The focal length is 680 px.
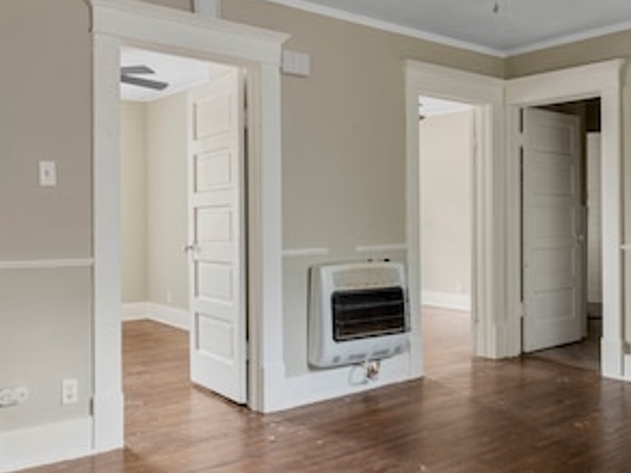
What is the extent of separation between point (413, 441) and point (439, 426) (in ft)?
0.96

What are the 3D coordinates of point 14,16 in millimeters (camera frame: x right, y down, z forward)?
(-1385, -1025, 3226)

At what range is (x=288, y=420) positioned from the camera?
3.96 m

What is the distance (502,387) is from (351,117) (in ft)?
6.79

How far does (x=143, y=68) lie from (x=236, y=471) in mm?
4187

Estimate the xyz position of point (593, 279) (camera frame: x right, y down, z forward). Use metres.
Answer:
(3.23, 0.50, 7.69)

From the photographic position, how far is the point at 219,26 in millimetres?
3850

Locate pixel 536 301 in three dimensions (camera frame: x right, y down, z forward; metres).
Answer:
(1.88, 0.54, 5.65)

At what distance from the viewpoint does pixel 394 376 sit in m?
4.73

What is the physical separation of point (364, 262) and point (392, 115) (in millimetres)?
1047

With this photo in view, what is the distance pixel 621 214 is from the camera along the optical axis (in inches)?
183

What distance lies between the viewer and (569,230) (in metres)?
5.90

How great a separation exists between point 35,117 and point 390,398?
262 cm

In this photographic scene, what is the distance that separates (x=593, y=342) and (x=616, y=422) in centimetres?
240

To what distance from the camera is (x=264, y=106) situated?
406cm

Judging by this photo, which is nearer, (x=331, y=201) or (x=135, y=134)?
(x=331, y=201)

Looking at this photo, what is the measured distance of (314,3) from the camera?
423 cm

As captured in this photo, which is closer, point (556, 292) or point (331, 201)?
point (331, 201)

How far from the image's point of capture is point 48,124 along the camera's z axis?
334 cm

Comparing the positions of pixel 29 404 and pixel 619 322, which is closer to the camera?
pixel 29 404

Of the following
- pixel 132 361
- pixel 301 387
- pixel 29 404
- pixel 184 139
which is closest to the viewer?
pixel 29 404

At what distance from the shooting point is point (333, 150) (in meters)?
4.39

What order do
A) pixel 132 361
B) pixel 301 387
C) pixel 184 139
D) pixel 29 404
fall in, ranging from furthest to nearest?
pixel 184 139 → pixel 132 361 → pixel 301 387 → pixel 29 404
